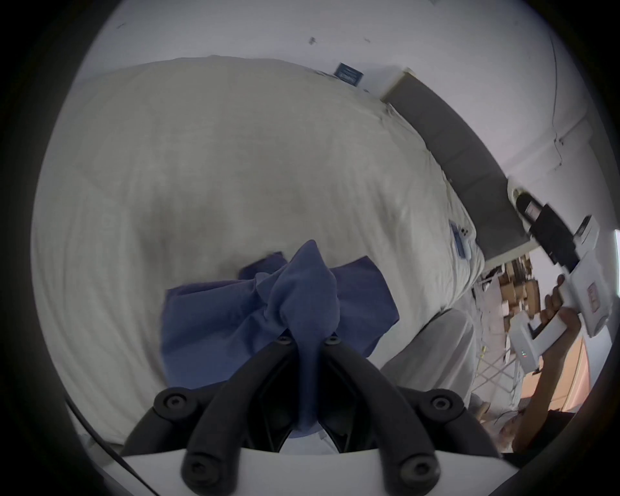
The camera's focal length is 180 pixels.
From where the picture was taken, the spot at pixel (270, 148) is about 297 millimeters away.
The estimated depth of the spot at pixel (443, 183) from the camera is 627 millimeters.
Of the spot at pixel (412, 260) and the spot at pixel (164, 183), nearest the camera position is the spot at pixel (164, 183).
